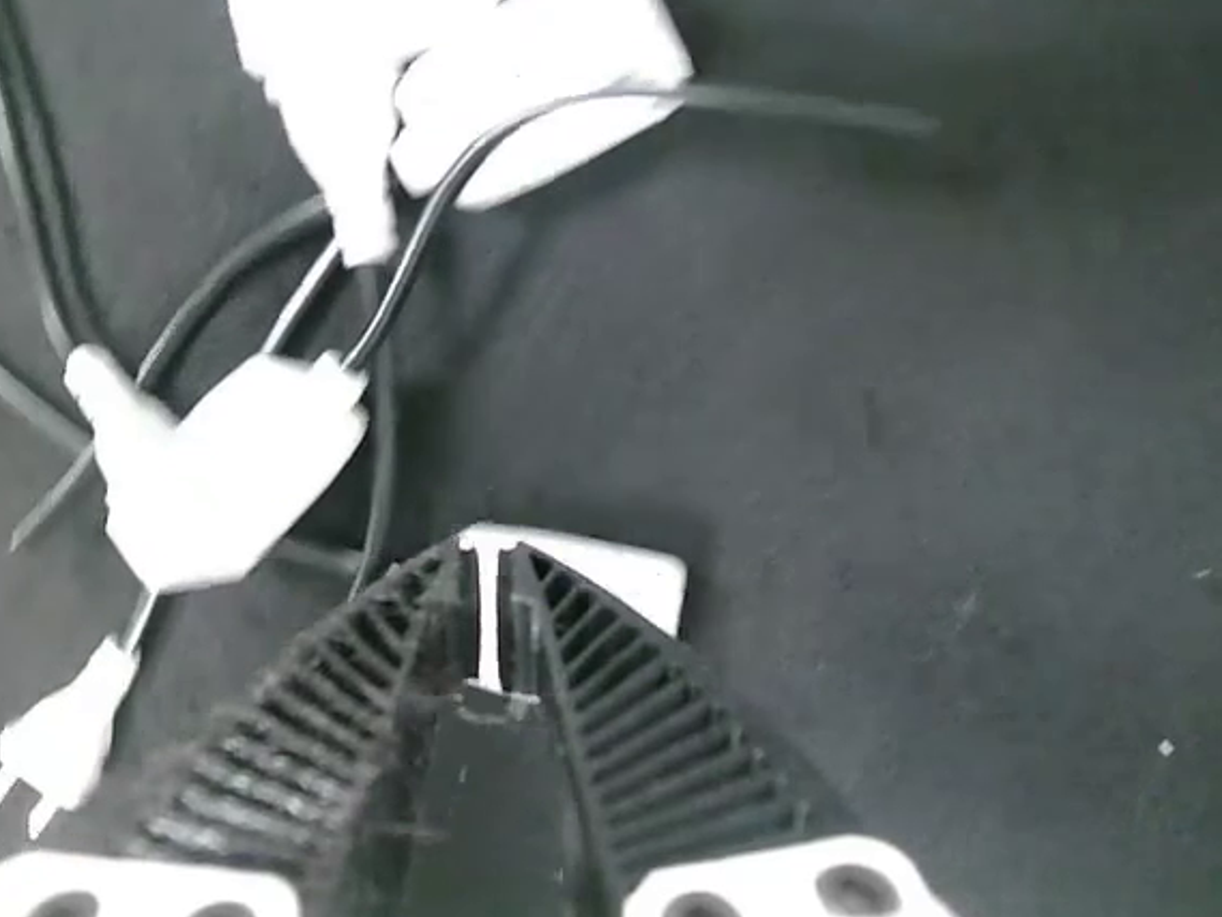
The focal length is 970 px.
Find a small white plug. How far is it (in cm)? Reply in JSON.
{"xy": [54, 750], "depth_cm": 24.7}
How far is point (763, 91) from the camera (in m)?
0.189
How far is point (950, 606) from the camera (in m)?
0.197
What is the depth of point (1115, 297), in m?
0.182
